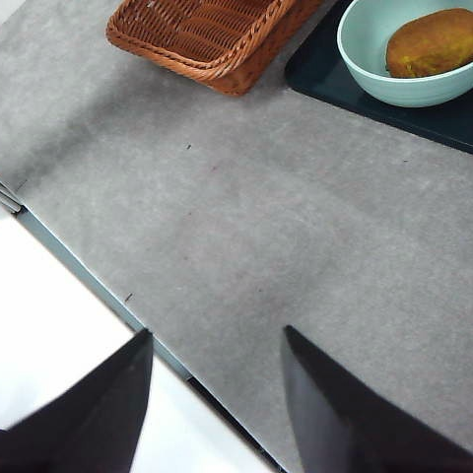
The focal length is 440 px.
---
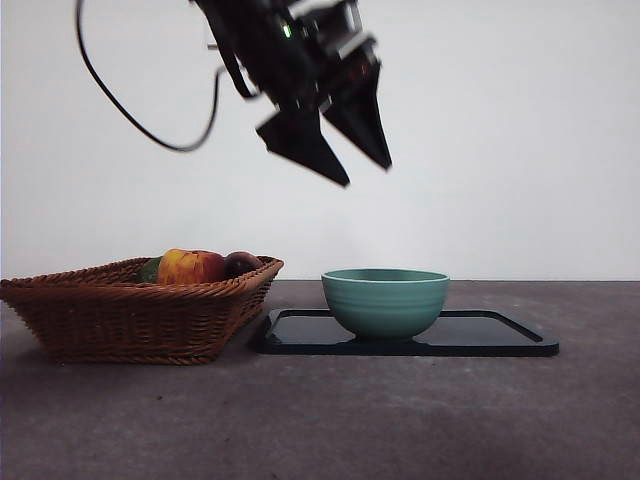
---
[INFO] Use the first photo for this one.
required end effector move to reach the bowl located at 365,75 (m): right by 0.11, then up by 0.06, then forward by 0.24
